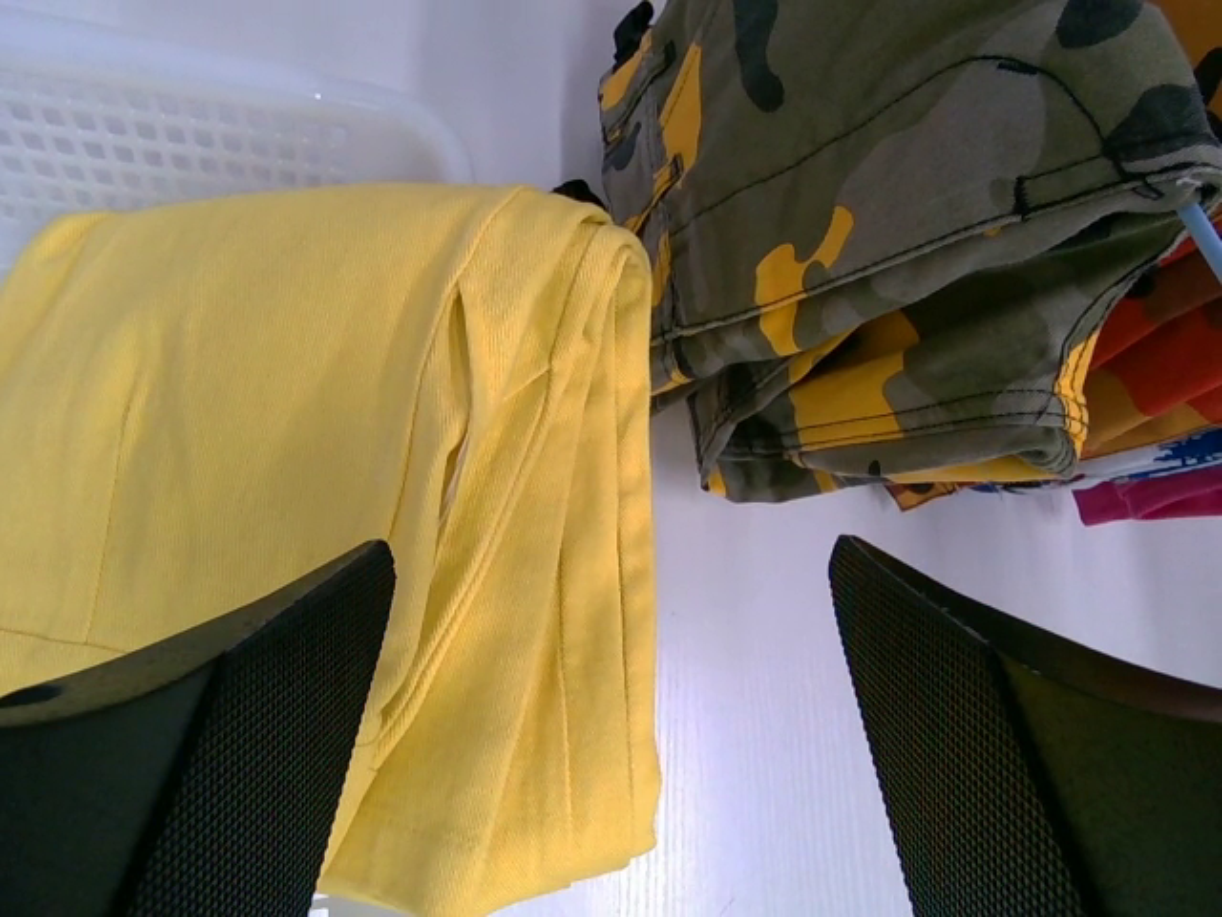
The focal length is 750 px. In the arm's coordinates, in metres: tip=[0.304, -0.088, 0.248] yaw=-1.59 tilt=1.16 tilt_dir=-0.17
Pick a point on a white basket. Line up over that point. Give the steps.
White basket: at (193, 134)
Where the gripper would land: (502, 596)
Error right in the picture ≈ -0.121 m
Error up in the picture ≈ 0.174 m
Picture right, in the arm's axes = (cos(yaw), sin(yaw)) = (cos(-1.59), sin(-1.59)) = (-0.019, -1.000)
Picture up, in the arm's axes = (-sin(yaw), cos(yaw)) = (1.000, -0.019)
Move = error right × picture right + error up × picture up = -0.121 × (-0.019, -1.000) + 0.174 × (1.000, -0.019) = (0.176, 0.118) m
Target = tip + move = (0.304, -0.088) + (0.176, 0.118) = (0.480, 0.030) m
Length of the move = √(0.176² + 0.118²) = 0.212 m
Lined up to begin with (within 0.02 m)? 0.212 ≥ 0.02, so no
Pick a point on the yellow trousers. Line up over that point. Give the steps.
Yellow trousers: at (289, 440)
Where the gripper would land: (502, 596)
Error right in the picture ≈ -0.073 m
Error up in the picture ≈ 0.052 m
Picture right, in the arm's axes = (cos(yaw), sin(yaw)) = (cos(-1.59), sin(-1.59)) = (-0.019, -1.000)
Picture up, in the arm's axes = (-sin(yaw), cos(yaw)) = (1.000, -0.019)
Move = error right × picture right + error up × picture up = -0.073 × (-0.019, -1.000) + 0.052 × (1.000, -0.019) = (0.053, 0.072) m
Target = tip + move = (0.304, -0.088) + (0.053, 0.072) = (0.357, -0.016) m
Length of the move = √(0.053² + 0.072²) = 0.089 m
Lined up to begin with (within 0.02 m)? 0.089 ≥ 0.02, so no
